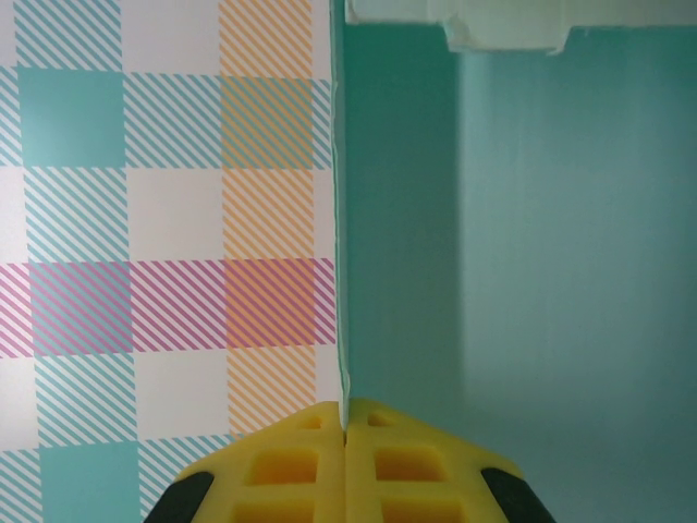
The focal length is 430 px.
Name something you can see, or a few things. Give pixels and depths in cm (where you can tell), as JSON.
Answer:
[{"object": "box", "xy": [545, 274]}, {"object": "plaid enclosure wall", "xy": [164, 218], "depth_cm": 40.6}]

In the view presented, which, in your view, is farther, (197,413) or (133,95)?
(197,413)

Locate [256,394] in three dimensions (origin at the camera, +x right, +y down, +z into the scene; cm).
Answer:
(-8.6, 13.2, 42.8)

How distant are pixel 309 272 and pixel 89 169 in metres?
0.227

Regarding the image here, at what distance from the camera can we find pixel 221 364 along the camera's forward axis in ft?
1.382

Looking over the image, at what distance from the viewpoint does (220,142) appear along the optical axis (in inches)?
16.08

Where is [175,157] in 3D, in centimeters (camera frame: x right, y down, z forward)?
(-15.8, -10.0, 40.4)

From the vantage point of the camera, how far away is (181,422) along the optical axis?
0.419m

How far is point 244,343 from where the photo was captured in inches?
16.66

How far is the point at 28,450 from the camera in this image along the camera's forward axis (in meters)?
0.402

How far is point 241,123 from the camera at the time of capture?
0.410 metres

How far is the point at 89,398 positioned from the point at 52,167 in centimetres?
22.0

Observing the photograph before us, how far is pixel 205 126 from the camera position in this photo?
1.331 ft

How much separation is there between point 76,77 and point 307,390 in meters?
0.367

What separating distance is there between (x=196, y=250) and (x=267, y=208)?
0.258ft

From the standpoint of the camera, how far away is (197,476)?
6.2 centimetres
